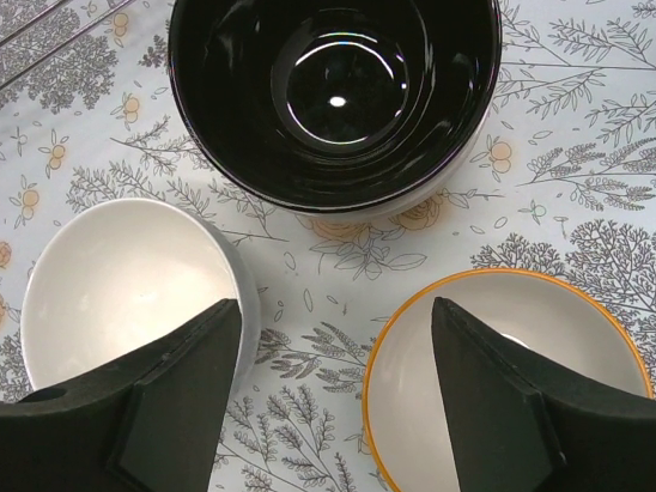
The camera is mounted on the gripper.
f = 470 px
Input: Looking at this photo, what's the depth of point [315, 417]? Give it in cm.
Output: Close to 25.6 centimeters.
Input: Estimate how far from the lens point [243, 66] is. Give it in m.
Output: It's roughly 0.187 meters from the lens.
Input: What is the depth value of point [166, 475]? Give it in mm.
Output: 88 millimeters or so.
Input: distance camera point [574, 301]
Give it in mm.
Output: 184 millimeters or so.
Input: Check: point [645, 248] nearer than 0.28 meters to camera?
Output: yep
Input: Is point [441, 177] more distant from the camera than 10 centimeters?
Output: yep
